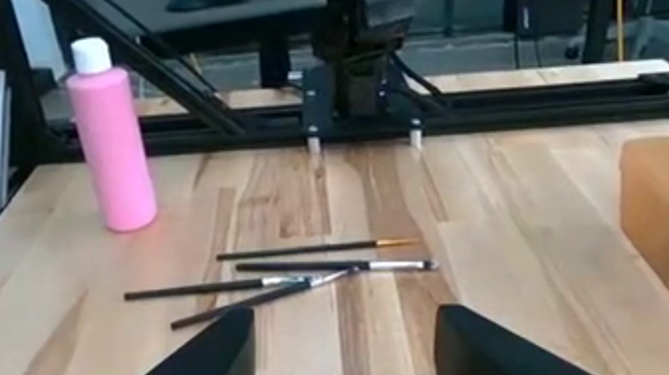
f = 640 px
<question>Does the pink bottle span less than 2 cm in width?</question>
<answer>no</answer>
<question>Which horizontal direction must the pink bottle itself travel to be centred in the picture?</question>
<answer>right</answer>
